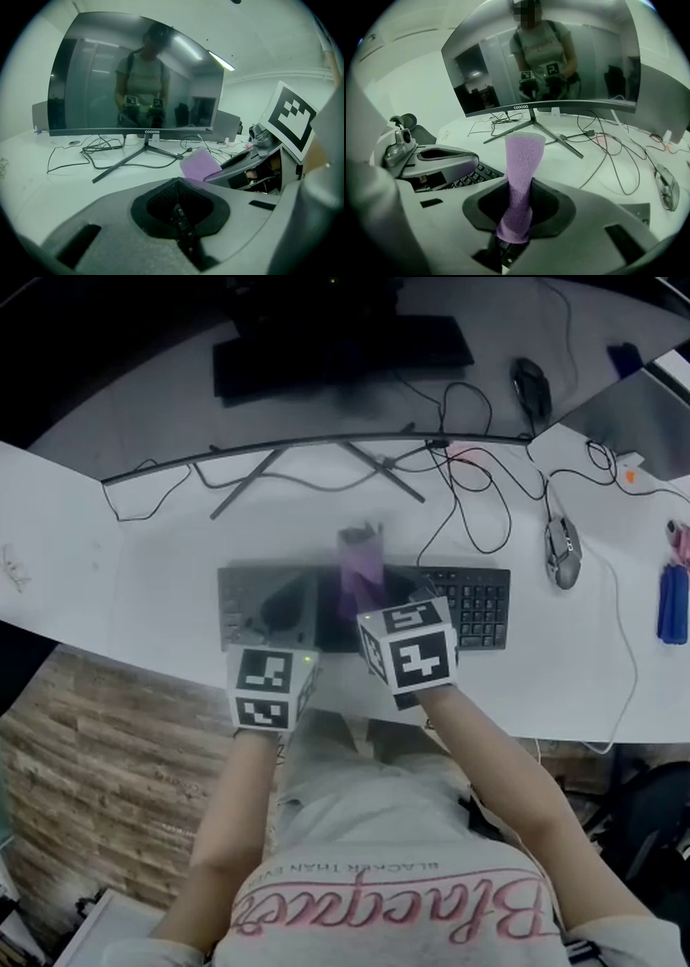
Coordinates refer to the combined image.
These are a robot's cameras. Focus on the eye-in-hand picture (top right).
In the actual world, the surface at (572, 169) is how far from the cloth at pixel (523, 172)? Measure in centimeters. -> 12.6
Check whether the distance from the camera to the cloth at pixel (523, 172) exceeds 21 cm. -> no
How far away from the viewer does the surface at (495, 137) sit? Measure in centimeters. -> 31.5
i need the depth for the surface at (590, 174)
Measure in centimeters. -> 12.6
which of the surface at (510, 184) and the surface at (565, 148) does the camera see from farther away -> surface at (565, 148)
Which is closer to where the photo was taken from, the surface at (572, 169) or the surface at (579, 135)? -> surface at (572, 169)
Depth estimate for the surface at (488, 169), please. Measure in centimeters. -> 15.9
